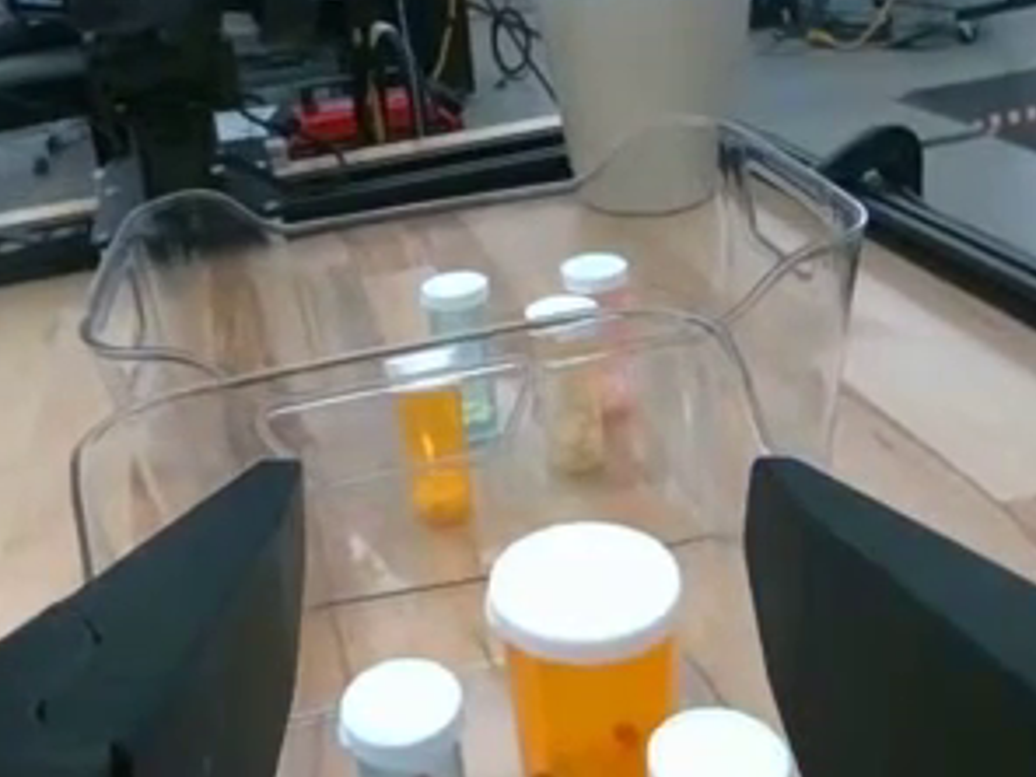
Tracing a straight line with your finger from the white cap at pixel [582, 586] toward the small medicine bottle at pixel [397, 708], do you move right or left?
Options: right | left
left

Wedging a spacer between the small medicine bottle at pixel [397, 708] and the white cap at pixel [582, 586], should it be placed just right or left of the small medicine bottle at pixel [397, 708] in the image?
Options: left | right
right

